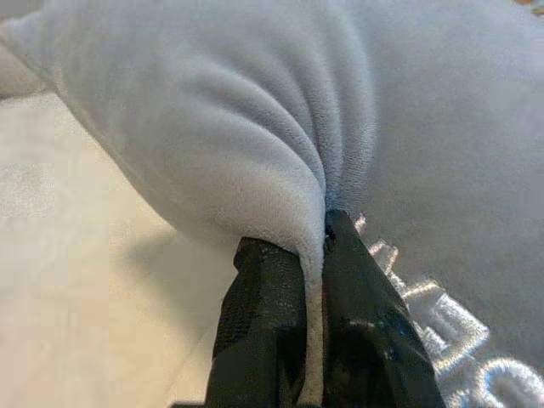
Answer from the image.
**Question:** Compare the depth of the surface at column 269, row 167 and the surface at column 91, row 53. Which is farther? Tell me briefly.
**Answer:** I'd go with the surface at column 91, row 53.

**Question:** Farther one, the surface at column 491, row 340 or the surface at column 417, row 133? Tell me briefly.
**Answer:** The surface at column 417, row 133, by depth.

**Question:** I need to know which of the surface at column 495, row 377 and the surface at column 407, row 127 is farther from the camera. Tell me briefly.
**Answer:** The surface at column 407, row 127 is deeper.

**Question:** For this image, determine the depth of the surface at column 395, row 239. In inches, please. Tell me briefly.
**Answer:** Estimated at 3.8 in.

